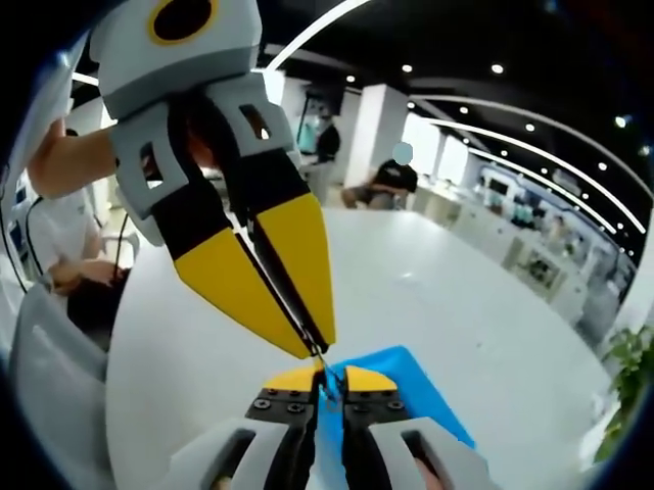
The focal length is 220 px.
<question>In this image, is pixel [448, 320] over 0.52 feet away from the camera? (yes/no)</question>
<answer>Yes.</answer>
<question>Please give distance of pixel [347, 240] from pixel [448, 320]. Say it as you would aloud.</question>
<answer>One foot.</answer>
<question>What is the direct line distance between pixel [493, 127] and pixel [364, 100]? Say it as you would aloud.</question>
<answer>Nine feet.</answer>
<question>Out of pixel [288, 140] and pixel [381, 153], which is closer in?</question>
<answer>Pixel [288, 140].</answer>
